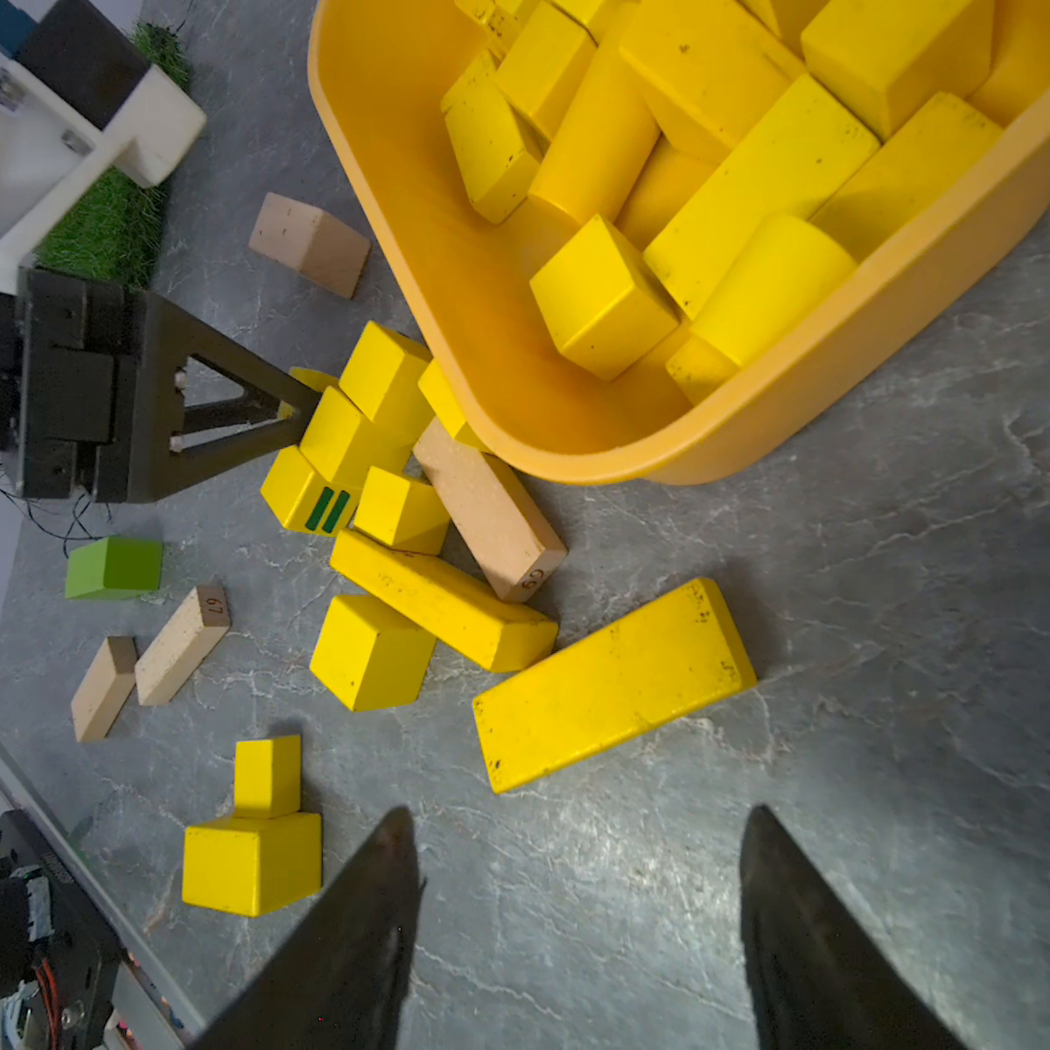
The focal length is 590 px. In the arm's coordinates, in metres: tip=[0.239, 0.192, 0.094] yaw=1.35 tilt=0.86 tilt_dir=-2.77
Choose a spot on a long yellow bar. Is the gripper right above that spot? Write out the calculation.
Long yellow bar: pixel (614, 681)
Where the gripper would land: (739, 765)
Error right in the picture: about -0.030 m
Error up in the picture: about 0.021 m
Picture right, in the arm's axes = (cos(yaw), sin(yaw)) = (cos(1.35), sin(1.35)) = (0.219, 0.976)
Picture up, in the arm's axes = (-sin(yaw), cos(yaw)) = (-0.976, 0.219)
Move = error right * picture right + error up * picture up = -0.030 * (0.219, 0.976) + 0.021 * (-0.976, 0.219) = (-0.027, -0.025) m
Target = tip + move = (0.239, 0.192) + (-0.027, -0.025) = (0.212, 0.167) m
Length of the move = sqrt((-0.027)^2 + (-0.025)^2) = 0.037 m
Lined up (within 0.02 m)? 0.037 >= 0.02, so no
